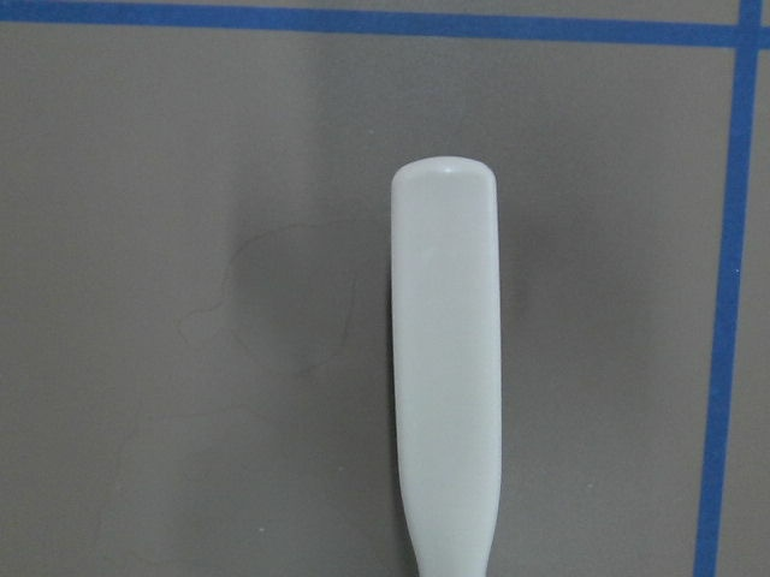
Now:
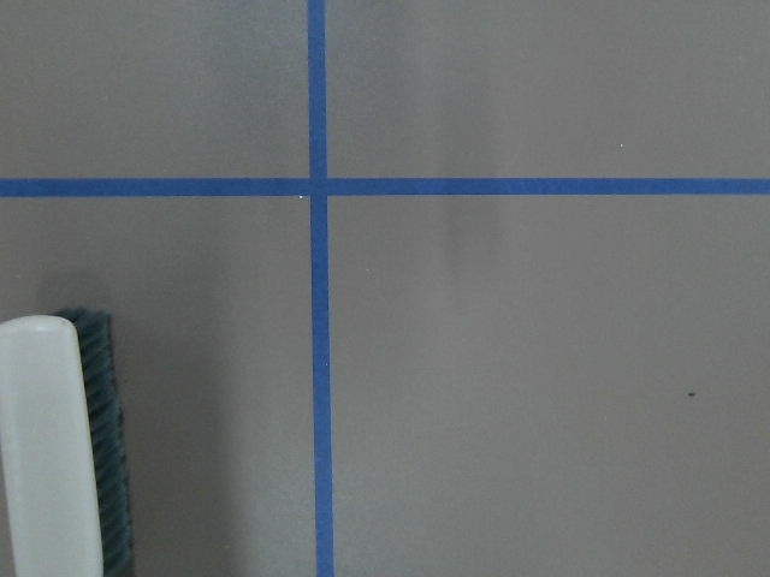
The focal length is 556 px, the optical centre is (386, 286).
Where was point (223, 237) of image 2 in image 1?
[619, 96]
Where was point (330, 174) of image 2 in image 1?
[763, 22]
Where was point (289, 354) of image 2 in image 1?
[689, 252]
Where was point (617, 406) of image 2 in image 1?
out of view
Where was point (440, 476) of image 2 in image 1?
out of view
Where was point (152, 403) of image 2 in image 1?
[513, 298]
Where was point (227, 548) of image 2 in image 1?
[588, 488]
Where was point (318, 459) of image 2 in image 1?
[712, 392]
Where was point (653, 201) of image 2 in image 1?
out of view
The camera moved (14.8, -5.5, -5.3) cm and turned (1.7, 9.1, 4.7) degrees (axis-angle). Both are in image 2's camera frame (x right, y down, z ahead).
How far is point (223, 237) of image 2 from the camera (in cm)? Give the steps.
In image 1: (619, 96)
Lens distortion: small
Without the rotation = (619, 96) rotated by (-1.7, -9.1, -4.7) degrees = (505, 109)
Parallax in x = 505 - 223 = 282 px
Pixels from centre = 505 - 386 = 119 px
Depth = (focal length × move right - pixels from centre × move ahead) / parallax = (556 × 14.8 - 119 × (-5.3)) / 282 = (8228.8 - (-630.7)) / 282 = 8859.5 / 282 = 31.4 cm
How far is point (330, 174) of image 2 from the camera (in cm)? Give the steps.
In image 1: (763, 22)
Lens distortion: small
Without the rotation = (763, 22) rotated by (-1.7, -9.1, -4.7) degrees = (623, 39)
Parallax in x = 623 - 330 = 293 px
Pixels from centre = 623 - 386 = 237 px
Depth = (focal length × move right - pixels from centre × move ahead) / parallax = (556 × 14.8 - 237 × (-5.3)) / 293 = (8228.8 - (-1256.1)) / 293 = 9484.9 / 293 = 32.4 cm
